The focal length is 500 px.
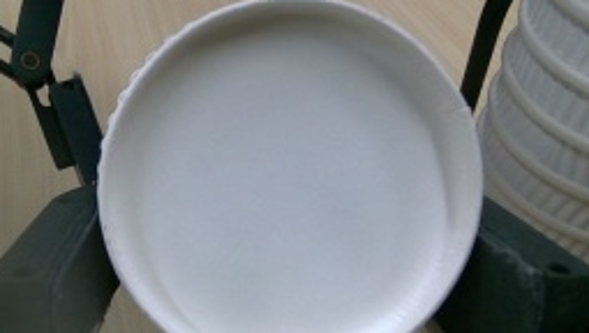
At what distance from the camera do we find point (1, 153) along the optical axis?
0.286 m

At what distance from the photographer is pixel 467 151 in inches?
3.23

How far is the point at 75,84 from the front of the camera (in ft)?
0.420

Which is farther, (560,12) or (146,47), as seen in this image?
(146,47)

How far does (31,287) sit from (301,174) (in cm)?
4.4

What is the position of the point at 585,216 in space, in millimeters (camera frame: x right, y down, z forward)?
(79, 14, 150)

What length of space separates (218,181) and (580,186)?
0.360 ft

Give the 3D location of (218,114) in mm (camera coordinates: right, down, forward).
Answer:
(-12, -8, 79)

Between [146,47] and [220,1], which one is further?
[220,1]

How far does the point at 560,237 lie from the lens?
6.32 inches

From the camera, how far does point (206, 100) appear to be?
7.8 centimetres

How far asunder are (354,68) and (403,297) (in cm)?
3.7

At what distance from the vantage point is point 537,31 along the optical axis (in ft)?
0.469

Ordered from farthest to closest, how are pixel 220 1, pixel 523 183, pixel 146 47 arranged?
1. pixel 220 1
2. pixel 146 47
3. pixel 523 183

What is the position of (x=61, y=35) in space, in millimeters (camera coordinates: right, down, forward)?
(-183, -103, 375)

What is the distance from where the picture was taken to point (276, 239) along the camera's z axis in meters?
0.081

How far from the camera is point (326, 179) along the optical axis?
0.082m

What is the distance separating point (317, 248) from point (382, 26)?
35mm

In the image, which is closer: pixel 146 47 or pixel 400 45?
pixel 400 45

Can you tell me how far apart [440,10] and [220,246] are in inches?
13.19

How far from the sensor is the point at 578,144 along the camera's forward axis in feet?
0.456

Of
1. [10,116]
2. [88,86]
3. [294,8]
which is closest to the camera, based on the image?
[294,8]
